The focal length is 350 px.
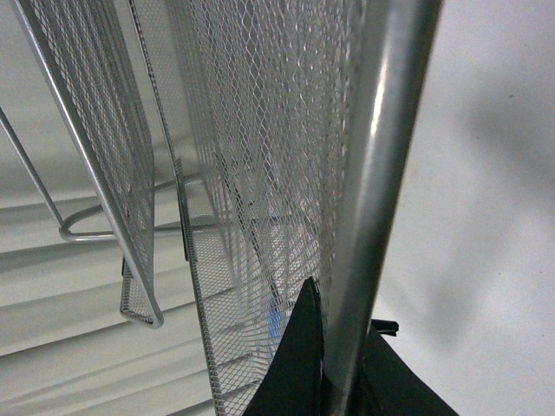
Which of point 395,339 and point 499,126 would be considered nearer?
point 499,126

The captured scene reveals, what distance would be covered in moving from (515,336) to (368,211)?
4.86 inches

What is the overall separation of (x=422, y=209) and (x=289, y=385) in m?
0.13

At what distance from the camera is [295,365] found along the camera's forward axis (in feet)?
0.22

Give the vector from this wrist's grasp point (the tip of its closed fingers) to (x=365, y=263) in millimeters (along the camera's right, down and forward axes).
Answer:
(8, -13, -39)

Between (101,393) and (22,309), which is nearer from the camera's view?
(22,309)

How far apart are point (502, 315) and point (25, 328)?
0.66 m

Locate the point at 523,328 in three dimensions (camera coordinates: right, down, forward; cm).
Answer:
(9.5, 4.5, 13.2)

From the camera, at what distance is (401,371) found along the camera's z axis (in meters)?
0.07

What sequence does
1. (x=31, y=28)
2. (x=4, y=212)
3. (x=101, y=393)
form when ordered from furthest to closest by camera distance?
1. (x=101, y=393)
2. (x=4, y=212)
3. (x=31, y=28)

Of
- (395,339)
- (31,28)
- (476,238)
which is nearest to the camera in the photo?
(31,28)

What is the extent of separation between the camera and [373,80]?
5.1cm

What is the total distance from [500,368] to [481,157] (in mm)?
92

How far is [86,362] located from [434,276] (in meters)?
0.70

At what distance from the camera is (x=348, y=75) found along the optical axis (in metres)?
0.07

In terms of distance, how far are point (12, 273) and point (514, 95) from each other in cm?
60.8

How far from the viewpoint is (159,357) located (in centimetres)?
73.5

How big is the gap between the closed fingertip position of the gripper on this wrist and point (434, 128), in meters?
0.10

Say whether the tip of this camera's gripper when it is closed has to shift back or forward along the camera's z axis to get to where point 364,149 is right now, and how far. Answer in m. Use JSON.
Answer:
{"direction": "back", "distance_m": 0.046}

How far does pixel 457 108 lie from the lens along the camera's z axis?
0.14m

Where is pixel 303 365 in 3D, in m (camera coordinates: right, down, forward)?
(0.005, 0.030, 0.066)

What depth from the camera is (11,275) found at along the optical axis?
1.614 ft

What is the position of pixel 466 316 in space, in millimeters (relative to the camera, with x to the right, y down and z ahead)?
(88, 49, 159)

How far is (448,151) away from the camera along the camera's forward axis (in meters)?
0.14

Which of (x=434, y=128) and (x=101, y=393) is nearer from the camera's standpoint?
(x=434, y=128)

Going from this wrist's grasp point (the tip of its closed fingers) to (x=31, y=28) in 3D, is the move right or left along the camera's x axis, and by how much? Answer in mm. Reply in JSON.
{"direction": "left", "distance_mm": 89}

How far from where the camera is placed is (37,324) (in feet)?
1.83
